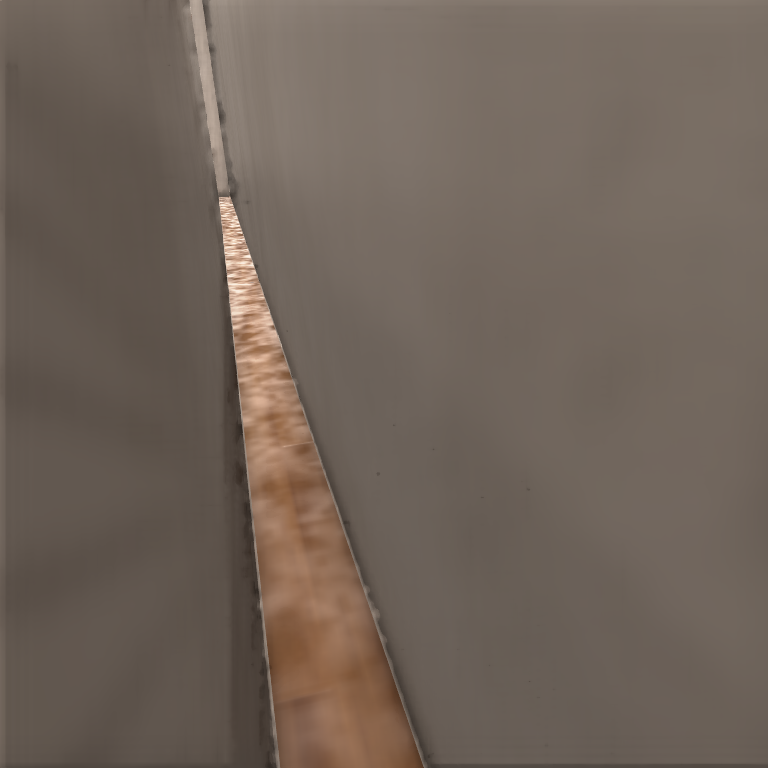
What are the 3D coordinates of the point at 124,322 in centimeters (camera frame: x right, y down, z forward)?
(-3.6, -0.9, 9.3)

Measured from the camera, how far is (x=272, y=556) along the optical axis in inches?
21.98

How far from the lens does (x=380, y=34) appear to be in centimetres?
24.1

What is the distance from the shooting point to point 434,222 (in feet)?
0.693

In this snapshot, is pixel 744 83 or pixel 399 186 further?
pixel 399 186

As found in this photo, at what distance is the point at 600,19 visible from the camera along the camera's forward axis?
4.30 inches

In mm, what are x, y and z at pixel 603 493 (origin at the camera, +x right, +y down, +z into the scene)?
(43, 21, 131)

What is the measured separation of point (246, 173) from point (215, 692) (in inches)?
59.75

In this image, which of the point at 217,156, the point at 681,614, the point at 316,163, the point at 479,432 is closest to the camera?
the point at 681,614

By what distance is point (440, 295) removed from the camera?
21.6 centimetres

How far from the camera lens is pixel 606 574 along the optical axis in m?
0.134

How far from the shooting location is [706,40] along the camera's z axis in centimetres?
8.7

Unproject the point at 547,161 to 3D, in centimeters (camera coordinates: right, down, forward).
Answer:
(3.3, -4.5, 13.4)

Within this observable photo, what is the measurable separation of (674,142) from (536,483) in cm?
8.9

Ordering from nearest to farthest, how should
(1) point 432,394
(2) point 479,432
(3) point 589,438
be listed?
1. (3) point 589,438
2. (2) point 479,432
3. (1) point 432,394

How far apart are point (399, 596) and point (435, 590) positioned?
0.094 metres

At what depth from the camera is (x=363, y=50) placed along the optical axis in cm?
27.0

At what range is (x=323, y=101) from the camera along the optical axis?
380mm

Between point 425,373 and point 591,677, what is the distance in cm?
12.6

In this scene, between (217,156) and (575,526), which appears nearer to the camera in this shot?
(575,526)

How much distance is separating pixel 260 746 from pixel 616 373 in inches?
8.45

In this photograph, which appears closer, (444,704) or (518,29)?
(518,29)

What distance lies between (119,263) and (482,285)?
0.344ft
